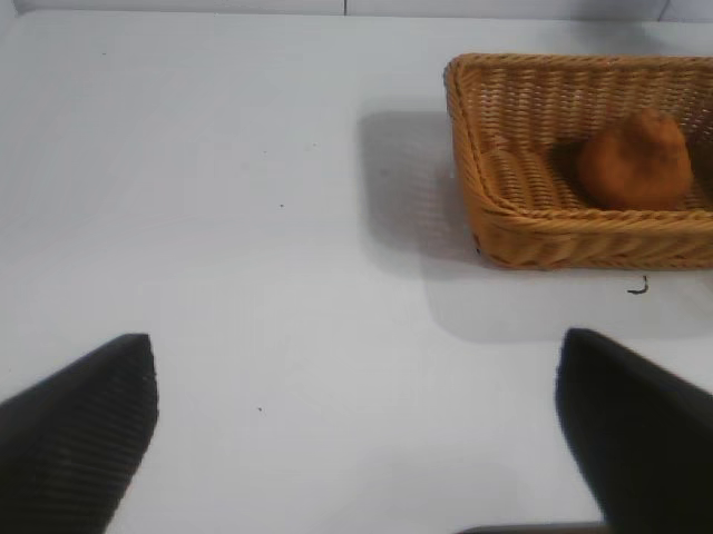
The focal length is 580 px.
**Question:** Which one is less deep in the scene, the point at <81, 354> or the bare white worktop near <223, 223>?
**Answer:** That would be the point at <81, 354>.

**Question:** Need depth of the point at <666, 309> from the camera. Give it in inches. A rough figure will do.
**Answer:** Estimated at 17 inches.

**Question:** Who's farther from the camera here, the point at <496, 354> or the point at <28, 462>?
**Answer:** The point at <496, 354> is the more distant one.

**Question:** How far does the point at <650, 209> lie from the point of view of this shot, in inches? A rough figure will do.
**Answer:** I'd estimate 19 inches.

